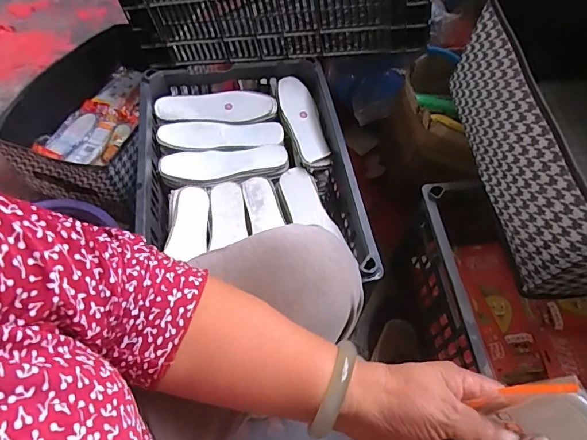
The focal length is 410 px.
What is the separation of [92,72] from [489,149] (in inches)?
37.19

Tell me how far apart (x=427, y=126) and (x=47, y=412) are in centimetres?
71.4

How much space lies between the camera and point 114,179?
2.644 feet

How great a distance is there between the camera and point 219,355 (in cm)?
29.2

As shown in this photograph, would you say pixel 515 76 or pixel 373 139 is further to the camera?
pixel 373 139

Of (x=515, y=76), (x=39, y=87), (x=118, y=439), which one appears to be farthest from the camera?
(x=39, y=87)

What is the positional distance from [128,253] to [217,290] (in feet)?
0.24

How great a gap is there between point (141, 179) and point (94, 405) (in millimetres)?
482

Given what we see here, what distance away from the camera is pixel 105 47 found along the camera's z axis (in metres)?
0.97

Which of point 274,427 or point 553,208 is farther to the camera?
point 274,427

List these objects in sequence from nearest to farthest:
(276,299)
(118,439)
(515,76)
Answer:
(118,439) < (276,299) < (515,76)

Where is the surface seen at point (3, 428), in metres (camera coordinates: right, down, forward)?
(-0.122, 0.088, 0.173)

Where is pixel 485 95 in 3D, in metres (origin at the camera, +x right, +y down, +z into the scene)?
(0.291, -0.189, 0.624)

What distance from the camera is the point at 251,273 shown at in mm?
356

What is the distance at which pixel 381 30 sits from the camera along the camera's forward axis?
2.475 ft

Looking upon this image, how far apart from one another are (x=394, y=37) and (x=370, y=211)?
368 mm

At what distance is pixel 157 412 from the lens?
0.37 metres

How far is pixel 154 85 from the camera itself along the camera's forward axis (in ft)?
2.56

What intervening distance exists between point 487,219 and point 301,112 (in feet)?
1.35

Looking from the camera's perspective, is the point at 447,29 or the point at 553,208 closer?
the point at 553,208

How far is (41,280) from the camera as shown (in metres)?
0.23

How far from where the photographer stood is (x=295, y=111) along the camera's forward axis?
0.80 meters

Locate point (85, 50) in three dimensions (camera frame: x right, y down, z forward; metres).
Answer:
(-0.496, -0.404, 0.982)
